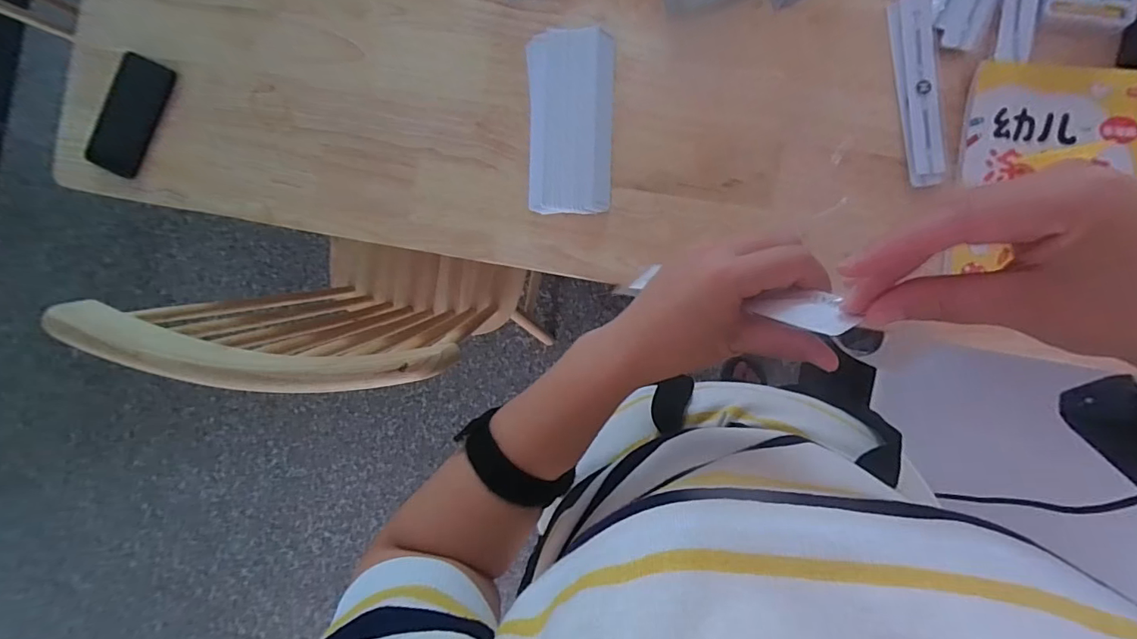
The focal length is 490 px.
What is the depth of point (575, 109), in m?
0.550
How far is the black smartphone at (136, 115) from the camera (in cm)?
62.1
